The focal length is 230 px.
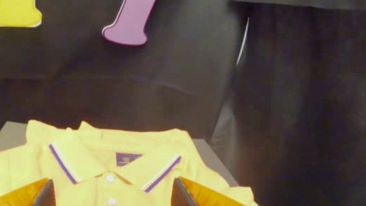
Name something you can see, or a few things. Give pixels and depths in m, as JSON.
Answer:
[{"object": "grey platform", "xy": [211, 154], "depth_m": 0.383}]

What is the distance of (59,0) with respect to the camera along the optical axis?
48.2 cm

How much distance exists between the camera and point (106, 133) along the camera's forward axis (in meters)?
0.329

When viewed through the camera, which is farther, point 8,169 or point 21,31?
point 21,31

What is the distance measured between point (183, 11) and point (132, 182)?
1.883 ft

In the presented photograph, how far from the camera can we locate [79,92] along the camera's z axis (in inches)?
24.98

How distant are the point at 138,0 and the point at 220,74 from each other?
14.17 inches

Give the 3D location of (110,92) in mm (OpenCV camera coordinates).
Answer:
(-222, -36, 676)

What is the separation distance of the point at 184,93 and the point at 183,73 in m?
0.073

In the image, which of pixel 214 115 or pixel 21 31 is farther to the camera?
pixel 214 115

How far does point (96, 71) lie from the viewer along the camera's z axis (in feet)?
2.064

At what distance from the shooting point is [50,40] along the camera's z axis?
0.523 metres

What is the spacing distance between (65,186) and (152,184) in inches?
3.81

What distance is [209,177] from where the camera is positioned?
28.2cm

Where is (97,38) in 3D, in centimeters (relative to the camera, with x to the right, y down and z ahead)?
(-23.2, -21.0, 58.3)

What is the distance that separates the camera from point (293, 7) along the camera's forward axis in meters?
0.505

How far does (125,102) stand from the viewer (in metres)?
0.710

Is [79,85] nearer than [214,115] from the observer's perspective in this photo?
Yes
